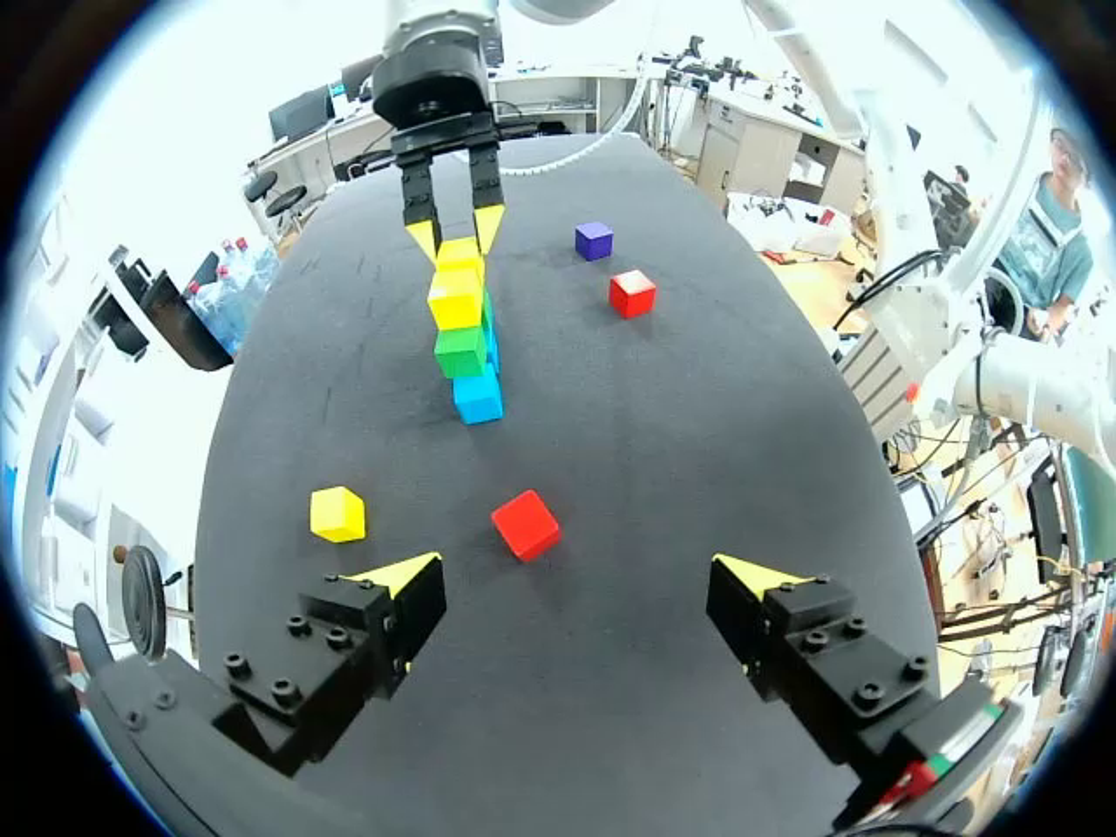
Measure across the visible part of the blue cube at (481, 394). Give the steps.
Physical size ≈ 3.3 cm
Opposite edges: (455, 403), (500, 388)
Size in pixels = √((500 − 455)² + (403 − 388)²) = 47 px
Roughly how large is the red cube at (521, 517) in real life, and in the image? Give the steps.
Physical size ≈ 3.5 cm
Opposite edges: (510, 500), (543, 549)
Size in pixels = √((543 − 510)² + (549 − 500)²) = 59 px
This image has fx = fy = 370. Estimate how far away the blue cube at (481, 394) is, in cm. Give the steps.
Depth = focal length × physical size ÷ size in pixels = 370 × 3.3 ÷ 47 = 26.0 cm
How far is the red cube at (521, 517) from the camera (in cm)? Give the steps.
Depth = focal length × physical size ÷ size in pixels = 370 × 3.5 ÷ 59 = 21.9 cm
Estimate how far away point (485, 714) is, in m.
0.171
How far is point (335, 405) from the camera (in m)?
0.278
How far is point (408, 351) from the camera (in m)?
0.306
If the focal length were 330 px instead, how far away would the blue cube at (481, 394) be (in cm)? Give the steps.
Depth = focal length × physical size ÷ size in pixels = 330 × 3.3 ÷ 47 = 23.2 cm
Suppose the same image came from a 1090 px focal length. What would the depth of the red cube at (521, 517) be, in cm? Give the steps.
Depth = focal length × physical size ÷ size in pixels = 1090 × 3.5 ÷ 59 = 64.7 cm
